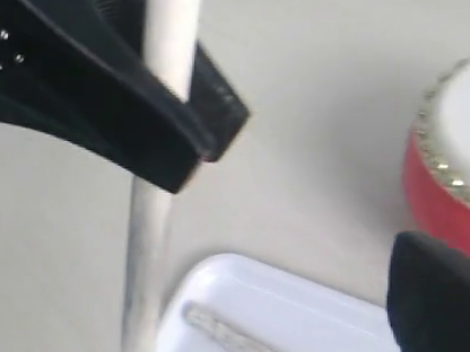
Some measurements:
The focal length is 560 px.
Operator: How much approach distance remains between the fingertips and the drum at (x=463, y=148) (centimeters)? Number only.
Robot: 14.9
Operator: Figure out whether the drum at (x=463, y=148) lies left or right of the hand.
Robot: right
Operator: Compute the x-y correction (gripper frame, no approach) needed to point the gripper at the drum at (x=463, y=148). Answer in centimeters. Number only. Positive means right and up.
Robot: (14.9, -3.1)
